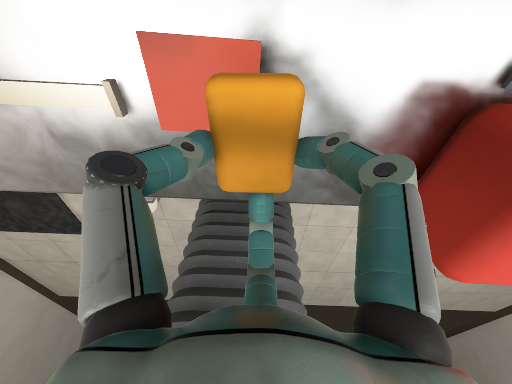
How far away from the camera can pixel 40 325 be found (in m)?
2.626

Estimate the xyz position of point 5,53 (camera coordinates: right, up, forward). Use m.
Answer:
(-0.248, 0.137, 0.197)

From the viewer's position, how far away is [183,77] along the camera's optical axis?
8.01 inches

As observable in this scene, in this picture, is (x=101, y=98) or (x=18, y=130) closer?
(x=101, y=98)

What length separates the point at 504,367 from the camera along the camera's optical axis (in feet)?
9.271

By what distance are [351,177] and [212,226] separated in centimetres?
47.6

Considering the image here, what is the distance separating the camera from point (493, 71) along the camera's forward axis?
0.199 metres

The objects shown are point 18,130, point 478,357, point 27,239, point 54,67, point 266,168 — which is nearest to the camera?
point 266,168

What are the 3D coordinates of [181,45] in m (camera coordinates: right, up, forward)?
(-0.070, 0.137, 0.186)

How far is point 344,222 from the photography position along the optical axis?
167.1cm

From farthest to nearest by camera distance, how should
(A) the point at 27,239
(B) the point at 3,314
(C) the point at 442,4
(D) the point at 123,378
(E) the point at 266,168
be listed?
(B) the point at 3,314 > (A) the point at 27,239 > (C) the point at 442,4 > (E) the point at 266,168 > (D) the point at 123,378

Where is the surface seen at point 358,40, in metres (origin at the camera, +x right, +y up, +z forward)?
(0.095, 0.141, 0.185)

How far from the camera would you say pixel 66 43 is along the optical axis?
0.625 feet

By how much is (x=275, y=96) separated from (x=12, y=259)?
3.490 metres

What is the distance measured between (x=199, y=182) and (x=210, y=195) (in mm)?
29

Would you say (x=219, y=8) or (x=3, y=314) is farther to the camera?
(x=3, y=314)

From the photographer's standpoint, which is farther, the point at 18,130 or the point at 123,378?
the point at 18,130

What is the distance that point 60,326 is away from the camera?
290.8 cm

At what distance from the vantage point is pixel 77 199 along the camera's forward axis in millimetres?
1548

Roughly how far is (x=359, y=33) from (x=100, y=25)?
23.6cm

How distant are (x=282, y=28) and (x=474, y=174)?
0.786 feet

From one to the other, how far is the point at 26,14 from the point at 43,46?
23 millimetres

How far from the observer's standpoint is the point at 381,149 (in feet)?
0.850
